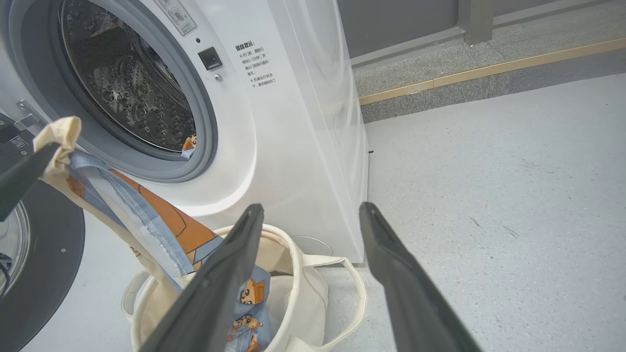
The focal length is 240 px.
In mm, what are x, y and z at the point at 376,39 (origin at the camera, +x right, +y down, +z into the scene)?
(283, -578, 1018)

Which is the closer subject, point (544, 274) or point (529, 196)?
point (544, 274)

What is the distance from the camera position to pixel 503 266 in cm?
45.0

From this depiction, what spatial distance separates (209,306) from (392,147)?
32.87 inches

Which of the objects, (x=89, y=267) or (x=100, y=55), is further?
(x=89, y=267)

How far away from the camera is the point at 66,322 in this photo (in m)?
0.733

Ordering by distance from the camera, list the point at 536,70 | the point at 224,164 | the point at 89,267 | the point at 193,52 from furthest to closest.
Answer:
the point at 89,267, the point at 536,70, the point at 224,164, the point at 193,52

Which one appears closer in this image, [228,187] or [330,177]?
[330,177]

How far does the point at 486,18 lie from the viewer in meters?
0.913

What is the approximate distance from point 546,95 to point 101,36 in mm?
1305

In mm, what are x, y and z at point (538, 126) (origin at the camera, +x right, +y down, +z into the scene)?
(675, -143, 687)

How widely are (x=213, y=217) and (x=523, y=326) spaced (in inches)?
22.82

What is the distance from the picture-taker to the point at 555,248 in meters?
0.441

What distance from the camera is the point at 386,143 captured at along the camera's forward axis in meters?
0.857

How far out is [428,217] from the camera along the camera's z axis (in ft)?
1.915

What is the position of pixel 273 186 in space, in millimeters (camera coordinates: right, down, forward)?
(-60, 18, 394)

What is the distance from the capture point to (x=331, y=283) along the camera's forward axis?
1.738ft

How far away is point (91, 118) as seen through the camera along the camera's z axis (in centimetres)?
44.9

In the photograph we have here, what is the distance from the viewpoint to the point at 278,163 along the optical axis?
35.8 cm

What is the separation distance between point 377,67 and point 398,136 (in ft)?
1.228

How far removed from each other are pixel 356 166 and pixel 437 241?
0.796 ft

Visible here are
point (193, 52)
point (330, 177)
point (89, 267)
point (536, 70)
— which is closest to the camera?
point (193, 52)

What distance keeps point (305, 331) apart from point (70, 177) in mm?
338
